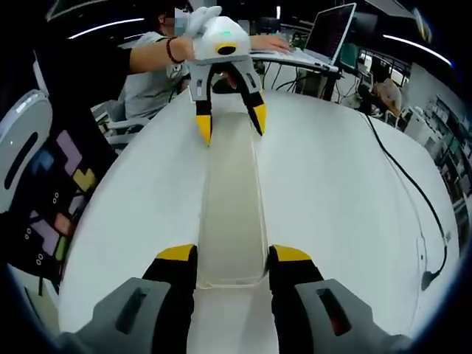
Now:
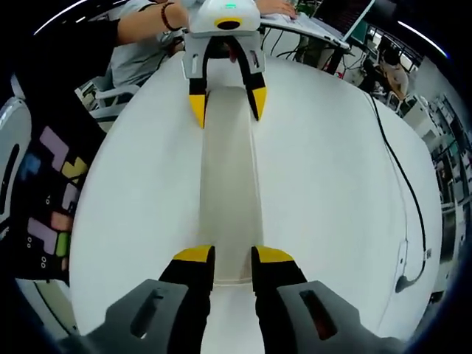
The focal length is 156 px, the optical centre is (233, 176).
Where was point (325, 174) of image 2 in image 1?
[329, 184]
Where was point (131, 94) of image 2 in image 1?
[142, 125]
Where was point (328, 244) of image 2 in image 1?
[342, 251]
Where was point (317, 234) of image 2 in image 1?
[328, 242]
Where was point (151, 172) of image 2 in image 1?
[157, 185]
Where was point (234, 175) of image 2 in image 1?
[237, 181]
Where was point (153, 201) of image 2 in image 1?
[156, 210]
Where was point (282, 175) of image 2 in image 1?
[285, 187]
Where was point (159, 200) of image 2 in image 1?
[162, 210]
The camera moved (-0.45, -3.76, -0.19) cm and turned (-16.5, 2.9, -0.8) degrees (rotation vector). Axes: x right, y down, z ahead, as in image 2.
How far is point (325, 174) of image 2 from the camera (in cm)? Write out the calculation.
Match in image 1: (329, 184)
Lens distortion: too large to triangulate
Estimated depth ≈ 18.3 cm
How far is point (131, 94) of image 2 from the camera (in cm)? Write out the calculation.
Match in image 1: (142, 125)
Lens distortion: too large to triangulate
Estimated depth ≈ 41.9 cm
